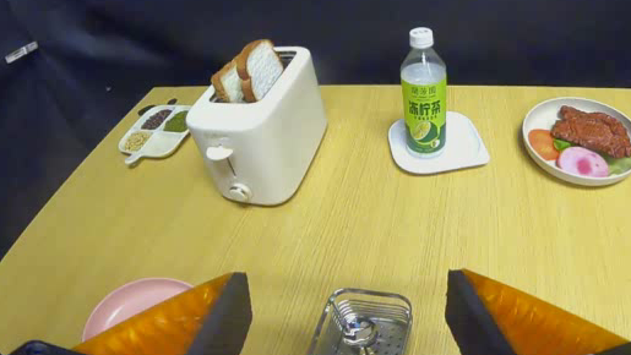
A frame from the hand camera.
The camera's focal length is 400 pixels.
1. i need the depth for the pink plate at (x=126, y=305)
Approximately 462 mm.
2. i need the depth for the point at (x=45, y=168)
Approximately 1023 mm.
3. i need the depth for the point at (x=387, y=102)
Approximately 743 mm.
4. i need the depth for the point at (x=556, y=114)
Approximately 560 mm.
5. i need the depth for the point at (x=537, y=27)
Approximately 625 mm.
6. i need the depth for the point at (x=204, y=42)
Approximately 839 mm.
